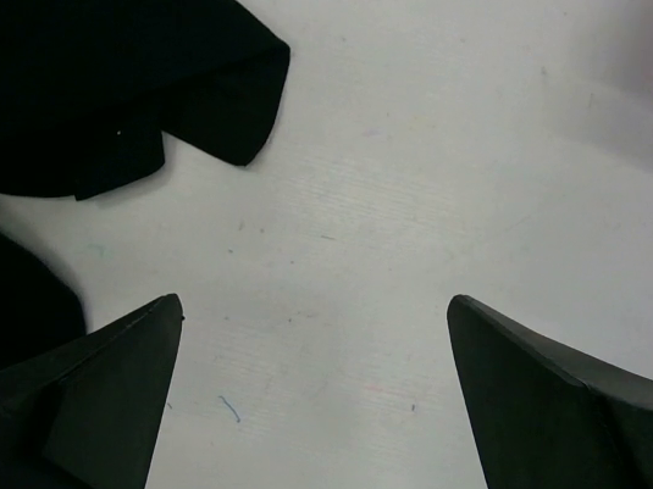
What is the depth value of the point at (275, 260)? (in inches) 13.9 in
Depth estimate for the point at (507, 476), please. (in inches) 4.1 in
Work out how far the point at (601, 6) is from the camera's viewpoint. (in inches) 14.5 in
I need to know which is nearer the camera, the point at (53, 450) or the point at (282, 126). the point at (53, 450)
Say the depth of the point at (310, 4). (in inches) 14.0 in
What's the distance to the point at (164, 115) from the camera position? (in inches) 13.5 in
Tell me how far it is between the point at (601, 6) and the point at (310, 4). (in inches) 8.8 in
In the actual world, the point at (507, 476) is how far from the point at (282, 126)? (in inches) 11.5 in
